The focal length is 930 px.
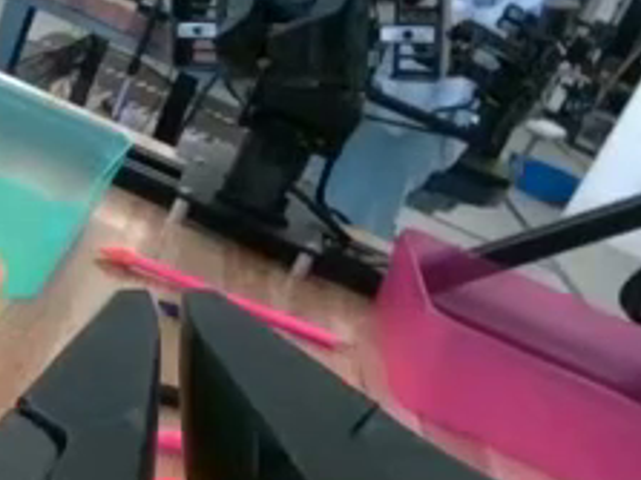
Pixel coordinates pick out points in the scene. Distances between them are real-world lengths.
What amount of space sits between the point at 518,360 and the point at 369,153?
264 millimetres

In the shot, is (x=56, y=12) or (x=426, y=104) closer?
(x=426, y=104)

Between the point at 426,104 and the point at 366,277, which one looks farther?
the point at 366,277

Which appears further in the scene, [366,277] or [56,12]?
[56,12]

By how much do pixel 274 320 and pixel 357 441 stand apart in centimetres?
57.4

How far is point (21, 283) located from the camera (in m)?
0.504

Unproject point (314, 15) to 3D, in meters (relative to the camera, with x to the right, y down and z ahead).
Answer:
(-0.005, -0.153, 0.646)

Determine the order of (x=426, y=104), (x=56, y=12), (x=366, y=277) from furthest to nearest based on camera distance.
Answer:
(x=56, y=12) > (x=366, y=277) > (x=426, y=104)

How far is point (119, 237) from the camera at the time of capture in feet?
2.147

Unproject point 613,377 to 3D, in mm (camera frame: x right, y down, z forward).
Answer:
(221, 106, 810)

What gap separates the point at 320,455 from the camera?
0.233ft

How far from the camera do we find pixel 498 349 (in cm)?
61.2

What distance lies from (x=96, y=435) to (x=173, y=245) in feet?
2.066

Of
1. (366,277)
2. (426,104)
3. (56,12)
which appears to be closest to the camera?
(426,104)

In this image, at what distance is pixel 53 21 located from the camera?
7.278 feet

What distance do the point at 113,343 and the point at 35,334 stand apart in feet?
1.363

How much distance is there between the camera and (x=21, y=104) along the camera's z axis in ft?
2.245

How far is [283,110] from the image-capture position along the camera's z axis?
0.759 metres

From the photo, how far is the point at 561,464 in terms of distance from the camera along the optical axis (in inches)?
25.14

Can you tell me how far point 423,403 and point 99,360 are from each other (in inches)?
21.90

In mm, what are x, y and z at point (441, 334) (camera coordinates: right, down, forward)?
(69, 57, 610)

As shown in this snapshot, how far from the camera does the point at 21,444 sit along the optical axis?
2.59 inches

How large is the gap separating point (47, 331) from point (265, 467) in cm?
43.7
